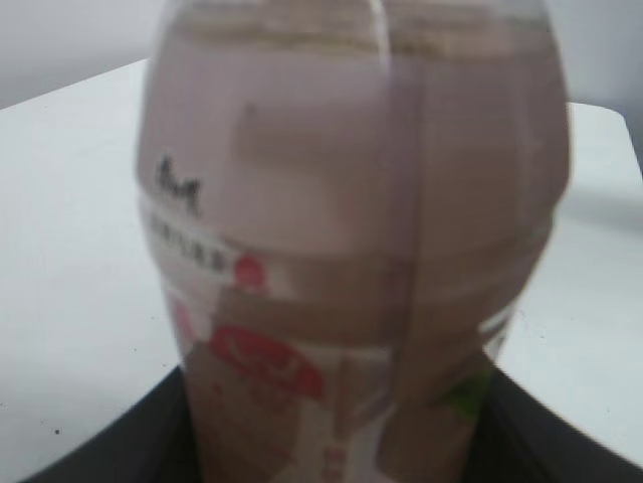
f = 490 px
Query: What's the camera's distance to the spot at pixel column 98, row 420?
[A] 18.4 cm [B] 25.9 cm [C] 36.4 cm
Result: [A] 18.4 cm
Query: For this image, determine the depth of the spot at pixel column 54, row 70.
[A] 33.0 cm [B] 46.4 cm [C] 65.4 cm [D] 92.1 cm
Result: [B] 46.4 cm
Query: does the spot at pixel column 75, row 312 sit closer to the lens than the spot at pixel column 582, row 117 does
[A] Yes [B] No
Result: [A] Yes
Query: How far away from the viewer does the spot at pixel column 77, row 136 sit?
[A] 35.1 cm [B] 17.9 cm [C] 69.0 cm [D] 135.6 cm
Result: [A] 35.1 cm
Query: How far away from the viewer does the spot at pixel column 581, row 29 sit?
[A] 69.2 cm [B] 39.5 cm [C] 212.5 cm [D] 121.3 cm
Result: [B] 39.5 cm
Query: Could you estimate how far the spot at pixel column 76, row 304 is from the camera?
[A] 14.1 cm [B] 60.8 cm [C] 23.0 cm [D] 37.3 cm
Result: [C] 23.0 cm
Query: Distance from the spot at pixel column 582, row 117 to the spot at pixel column 54, row 70?
[A] 46.8 cm [B] 75.7 cm
Result: [A] 46.8 cm
